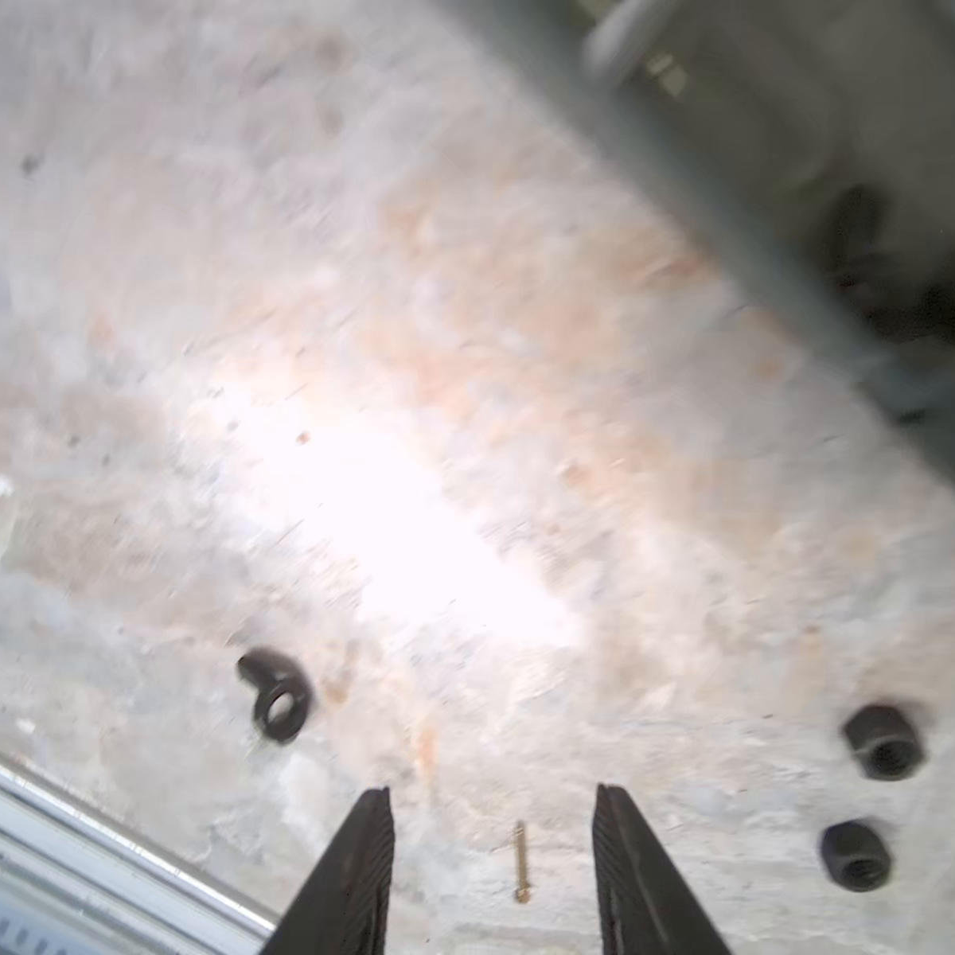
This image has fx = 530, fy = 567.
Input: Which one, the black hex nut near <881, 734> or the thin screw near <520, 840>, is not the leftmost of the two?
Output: the black hex nut
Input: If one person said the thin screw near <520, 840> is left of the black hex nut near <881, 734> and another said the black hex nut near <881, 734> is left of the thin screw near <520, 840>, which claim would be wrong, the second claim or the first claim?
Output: the second claim
